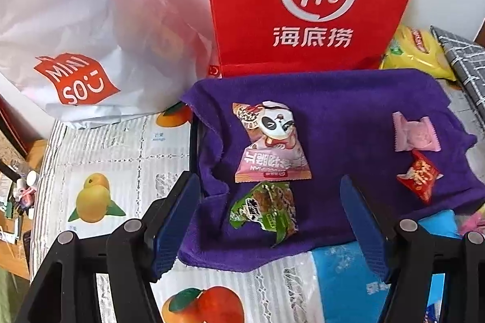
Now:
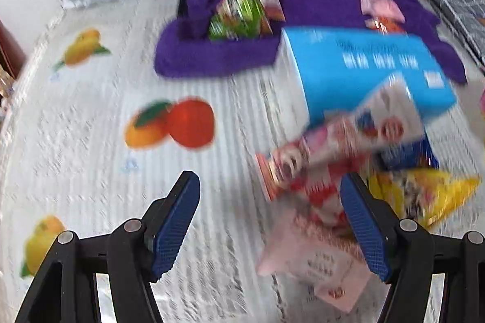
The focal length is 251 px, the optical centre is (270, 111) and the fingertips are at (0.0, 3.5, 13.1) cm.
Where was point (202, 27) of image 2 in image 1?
[221, 206]
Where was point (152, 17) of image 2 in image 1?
[162, 161]
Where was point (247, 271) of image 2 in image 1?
out of view
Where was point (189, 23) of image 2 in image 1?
[206, 208]
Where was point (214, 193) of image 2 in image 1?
out of view
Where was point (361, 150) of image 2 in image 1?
out of view
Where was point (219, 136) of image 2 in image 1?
out of view
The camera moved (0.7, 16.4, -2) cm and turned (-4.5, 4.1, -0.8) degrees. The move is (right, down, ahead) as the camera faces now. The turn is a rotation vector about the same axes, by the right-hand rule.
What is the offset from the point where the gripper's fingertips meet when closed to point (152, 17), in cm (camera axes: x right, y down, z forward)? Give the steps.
Same point in image 1: (162, 161)
Lens distortion: too large to triangulate
Depth ≈ 27.9 cm
Right of the camera ≈ -15.0 cm
Down from the camera ≈ -12.0 cm
Offset = (right, down, depth) - fingertips = (-15.0, -12.0, 27.9) - (0.0, 3.5, 13.1) = (-15.0, -15.5, 14.8) cm
Between the fingers? no
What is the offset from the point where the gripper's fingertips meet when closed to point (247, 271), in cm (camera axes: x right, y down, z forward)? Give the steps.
Same point in image 1: out of view, so can't triangulate
Depth ≈ 14.4 cm
Right of the camera ≈ -1.6 cm
Down from the camera ≈ 10.8 cm
Offset = (right, down, depth) - fingertips = (-1.6, 10.8, 14.4) - (0.0, 3.5, 13.1) = (-1.6, 7.3, 1.3) cm
Between the fingers? no
